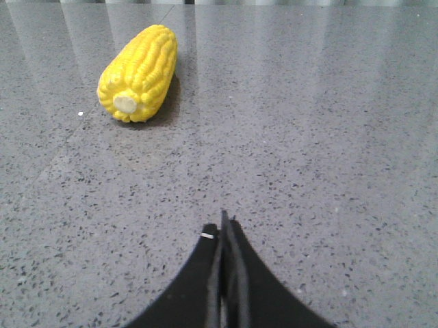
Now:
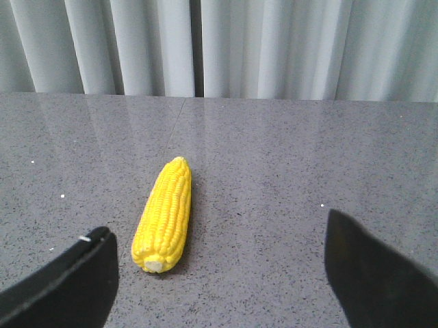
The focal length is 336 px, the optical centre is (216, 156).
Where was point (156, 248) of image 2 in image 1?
[128, 81]
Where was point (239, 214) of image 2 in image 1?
[234, 82]
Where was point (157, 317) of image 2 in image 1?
[130, 159]
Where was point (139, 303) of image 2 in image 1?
[108, 148]
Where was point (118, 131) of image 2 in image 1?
[94, 26]
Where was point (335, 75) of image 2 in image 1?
out of view
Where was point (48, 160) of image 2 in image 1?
[11, 45]
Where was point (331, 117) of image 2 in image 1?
[340, 16]
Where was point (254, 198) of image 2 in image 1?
[253, 71]
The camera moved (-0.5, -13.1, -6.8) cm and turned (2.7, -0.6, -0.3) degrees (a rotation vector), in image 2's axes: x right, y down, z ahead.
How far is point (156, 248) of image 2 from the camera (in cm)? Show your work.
In image 1: (128, 81)
Lens distortion: small
Without the rotation = (128, 81) rotated by (-2.7, 0.6, 0.3) degrees = (133, 97)
Parallax in y = 97 - 248 = -151 px
Pixels from centre = 97 - 156 = -59 px
Depth = (focal length * move down - pixels from centre * move ahead) / parallax = (336 * (-13.1) - (-59) * (-6.8)) / (-151) = (-4401.6 - 401.2) / (-151) = -4802.8 / (-151) = 31.8 cm
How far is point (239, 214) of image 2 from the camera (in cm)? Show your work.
In image 1: (234, 82)
Lens distortion: small
Without the rotation = (234, 82) rotated by (-2.7, 0.6, 0.3) degrees = (238, 99)
Parallax in y = 99 - 214 = -115 px
Pixels from centre = 99 - 156 = -57 px
Depth = (focal length * move down - pixels from centre * move ahead) / parallax = (336 * (-13.1) - (-57) * (-6.8)) / (-115) = (-4401.6 - 387.6) / (-115) = -4789.2 / (-115) = 41.6 cm
